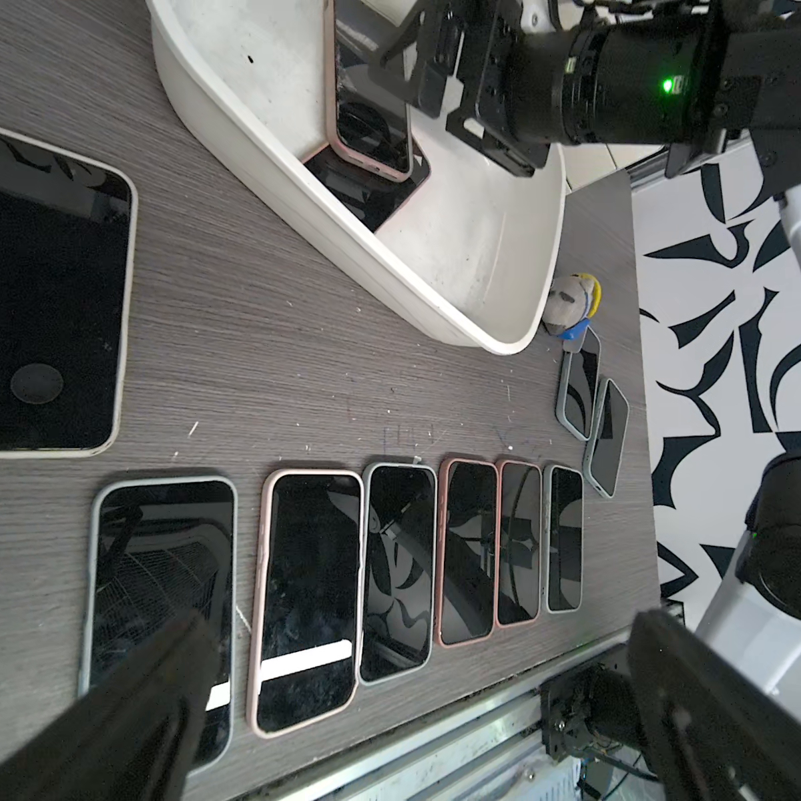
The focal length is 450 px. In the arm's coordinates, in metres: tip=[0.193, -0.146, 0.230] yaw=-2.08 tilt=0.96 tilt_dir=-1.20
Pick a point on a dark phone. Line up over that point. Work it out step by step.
Dark phone: at (398, 488)
Going straight down, the gripper lands at: (153, 548)
Error right in the picture ≈ 0.174 m
Error up in the picture ≈ 0.031 m
Picture right, in the arm's axes = (cos(yaw), sin(yaw)) = (cos(-2.08), sin(-2.08)) = (-0.487, -0.873)
Picture up, in the arm's axes = (-sin(yaw), cos(yaw)) = (0.873, -0.487)
Move = error right × picture right + error up × picture up = 0.174 × (-0.487, -0.873) + 0.031 × (0.873, -0.487) = (-0.058, -0.167) m
New position = tip + move = (0.193, -0.146) + (-0.058, -0.167) = (0.135, -0.313) m
Distance to move = √((-0.058)² + (-0.167)²) = 0.177 m
Lined up before moving (within 0.02 m)? 0.177 ≥ 0.02, so no
